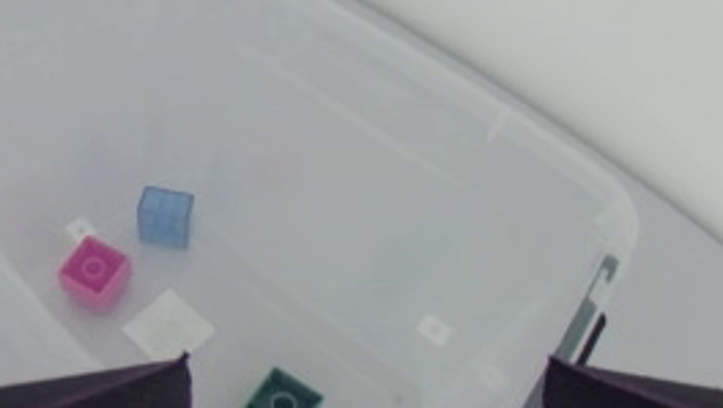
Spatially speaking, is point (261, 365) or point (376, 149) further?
point (261, 365)

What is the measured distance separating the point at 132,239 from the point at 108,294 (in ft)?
0.176

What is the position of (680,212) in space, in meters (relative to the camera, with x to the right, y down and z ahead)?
(0.296, 0.007, 0.527)

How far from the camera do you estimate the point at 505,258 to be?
273 millimetres

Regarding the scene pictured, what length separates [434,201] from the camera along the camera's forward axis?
281 mm

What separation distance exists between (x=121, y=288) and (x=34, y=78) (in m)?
0.134

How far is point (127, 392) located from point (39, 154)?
10.97 inches

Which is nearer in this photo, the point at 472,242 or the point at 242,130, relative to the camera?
the point at 472,242

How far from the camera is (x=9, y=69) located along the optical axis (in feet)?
0.867

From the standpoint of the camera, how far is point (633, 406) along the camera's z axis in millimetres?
74

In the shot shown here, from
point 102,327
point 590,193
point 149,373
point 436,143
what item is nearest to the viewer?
point 149,373

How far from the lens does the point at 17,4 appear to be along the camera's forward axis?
24.7 centimetres

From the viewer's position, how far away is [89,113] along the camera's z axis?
12.87 inches

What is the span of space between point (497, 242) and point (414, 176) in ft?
0.155

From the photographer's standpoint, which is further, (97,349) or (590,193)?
(97,349)

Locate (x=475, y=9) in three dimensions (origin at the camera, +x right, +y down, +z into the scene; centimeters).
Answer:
(10.5, -18.2, 55.6)

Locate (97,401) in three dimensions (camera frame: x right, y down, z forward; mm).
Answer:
(-34, 25, 72)

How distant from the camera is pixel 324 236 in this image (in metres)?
0.337

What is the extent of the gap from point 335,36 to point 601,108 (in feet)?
1.130

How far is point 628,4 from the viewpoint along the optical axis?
46.2 cm

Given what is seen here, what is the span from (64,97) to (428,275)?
214 millimetres

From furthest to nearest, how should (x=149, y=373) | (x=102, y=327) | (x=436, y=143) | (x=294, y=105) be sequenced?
(x=102, y=327) → (x=294, y=105) → (x=436, y=143) → (x=149, y=373)

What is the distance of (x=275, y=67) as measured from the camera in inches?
11.69
